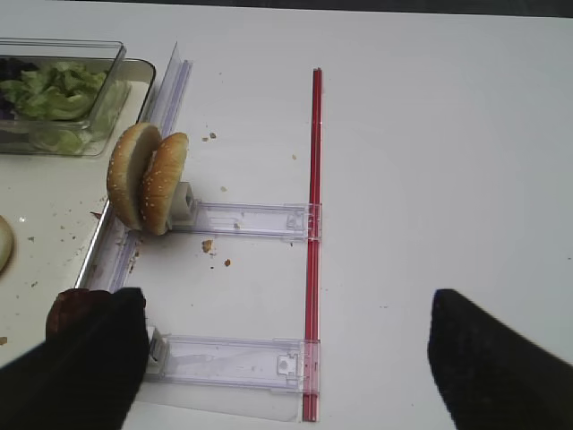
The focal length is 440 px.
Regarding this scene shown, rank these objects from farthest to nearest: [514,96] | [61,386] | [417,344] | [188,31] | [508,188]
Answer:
1. [188,31]
2. [514,96]
3. [508,188]
4. [417,344]
5. [61,386]

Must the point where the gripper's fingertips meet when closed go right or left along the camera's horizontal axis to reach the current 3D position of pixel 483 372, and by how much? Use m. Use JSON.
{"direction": "right", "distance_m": 0.040}

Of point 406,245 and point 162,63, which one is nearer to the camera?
point 406,245

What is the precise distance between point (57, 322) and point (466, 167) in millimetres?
387

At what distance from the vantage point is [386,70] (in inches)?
21.53

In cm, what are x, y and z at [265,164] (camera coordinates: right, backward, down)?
(-2.4, -45.1, -3.8)

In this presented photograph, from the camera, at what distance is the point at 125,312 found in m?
0.104

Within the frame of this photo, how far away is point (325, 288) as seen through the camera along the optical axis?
1.205ft

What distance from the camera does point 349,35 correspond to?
59.2cm

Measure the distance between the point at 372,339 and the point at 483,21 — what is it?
19.58 inches

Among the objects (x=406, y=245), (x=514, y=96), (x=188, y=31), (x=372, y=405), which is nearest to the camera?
(x=372, y=405)

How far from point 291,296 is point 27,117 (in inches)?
12.59

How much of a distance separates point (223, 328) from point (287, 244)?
0.093 meters

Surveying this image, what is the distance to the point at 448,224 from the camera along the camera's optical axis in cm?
40.8

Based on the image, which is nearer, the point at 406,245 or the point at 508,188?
the point at 406,245

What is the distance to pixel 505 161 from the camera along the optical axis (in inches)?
17.95

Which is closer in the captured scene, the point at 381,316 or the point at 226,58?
the point at 381,316

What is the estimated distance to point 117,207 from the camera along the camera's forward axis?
335 mm

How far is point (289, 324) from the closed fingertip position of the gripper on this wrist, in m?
0.238

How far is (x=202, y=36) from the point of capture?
0.587 m

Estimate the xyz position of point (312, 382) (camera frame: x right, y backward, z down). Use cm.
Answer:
(1.7, -32.1, 13.3)

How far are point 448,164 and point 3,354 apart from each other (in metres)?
0.427

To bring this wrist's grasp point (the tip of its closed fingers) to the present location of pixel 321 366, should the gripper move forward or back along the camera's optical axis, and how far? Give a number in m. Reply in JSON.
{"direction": "forward", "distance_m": 0.210}

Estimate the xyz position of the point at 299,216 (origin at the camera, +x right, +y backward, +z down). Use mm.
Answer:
(10, -411, 14)

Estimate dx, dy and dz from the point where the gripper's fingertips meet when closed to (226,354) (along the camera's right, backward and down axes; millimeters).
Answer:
(-47, -214, 83)

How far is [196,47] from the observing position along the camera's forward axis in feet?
1.873

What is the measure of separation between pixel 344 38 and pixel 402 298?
0.374 m
